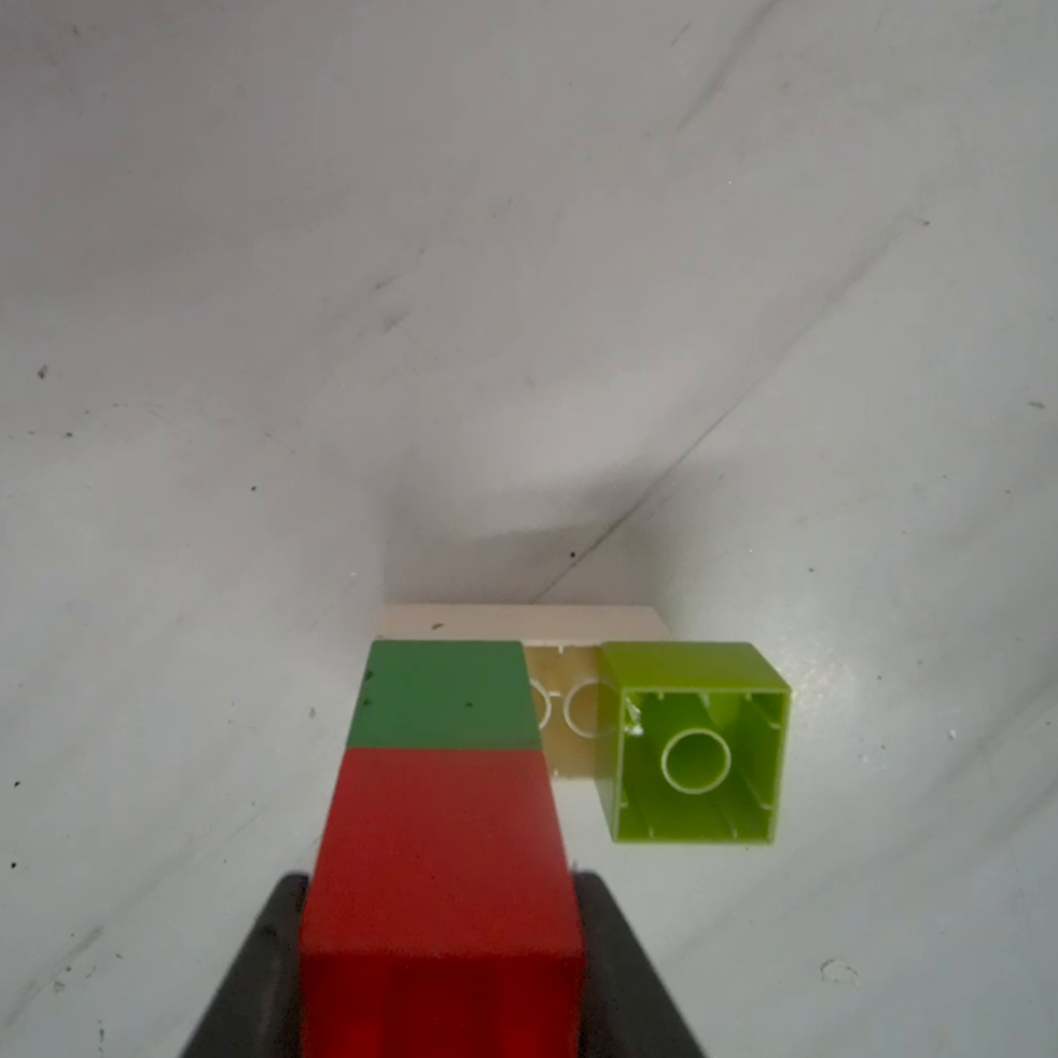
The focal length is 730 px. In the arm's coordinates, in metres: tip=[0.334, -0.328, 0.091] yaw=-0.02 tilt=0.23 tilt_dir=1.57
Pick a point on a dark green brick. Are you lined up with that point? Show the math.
Dark green brick: pixel (445, 694)
Where the gripper would land: (446, 918)
Offset right in the picture ≈ 0.000 m
Offset up in the picture ≈ 0.014 m
Picture right, in the arm's axes = (cos(yaw), sin(yaw)) = (cos(-0.02), sin(-0.02)) = (1.000, -0.020)
Picture up, in the arm's axes = (-sin(yaw), cos(yaw)) = (0.020, 1.000)
Move = offset right × picture right + offset up × picture up = 0.000 × (1.000, -0.020) + 0.014 × (0.020, 1.000) = (0.000, 0.014) m
Goal = tip + move = (0.334, -0.328) + (0.000, 0.014) = (0.334, -0.314) m
Distance to move = √(0.000² + 0.014²) = 0.014 m
Lined up (within 0.02 m)? 0.014 < 0.02, so yes
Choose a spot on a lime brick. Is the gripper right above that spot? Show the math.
Lime brick: pixel (695, 740)
Where the gripper would land: (446, 918)
Offset right in the picture ≈ 0.047 m
Offset up in the picture ≈ 0.000 m
Picture right, in the arm's axes = (cos(yaw), sin(yaw)) = (cos(-0.02), sin(-0.02)) = (1.000, -0.020)
Picture up, in the arm's axes = (-sin(yaw), cos(yaw)) = (0.020, 1.000)
Move = offset right × picture right + offset up × picture up = 0.047 × (1.000, -0.020) + 0.000 × (0.020, 1.000) = (0.047, -0.001) m
Goal = tip + move = (0.334, -0.328) + (0.047, -0.001) = (0.381, -0.329) m
Distance to move = √(0.047² + (-0.001)²) = 0.047 m
Lined up (within 0.02 m)? 0.047 ≥ 0.02, so no
